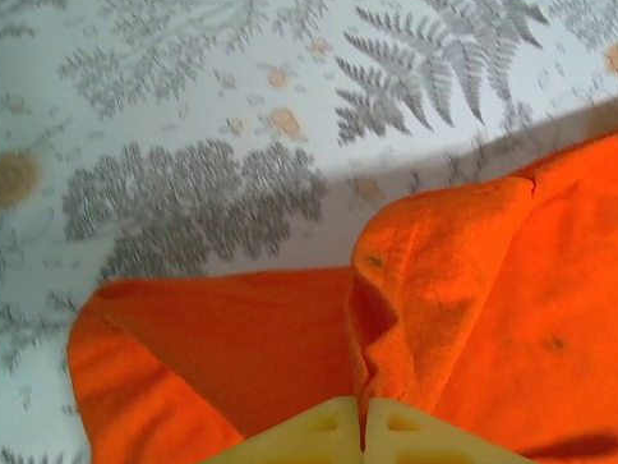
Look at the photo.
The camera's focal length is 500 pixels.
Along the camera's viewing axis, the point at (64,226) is 0.26 m out.
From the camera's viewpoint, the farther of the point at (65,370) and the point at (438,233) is the point at (65,370).
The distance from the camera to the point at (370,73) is 0.28 m.
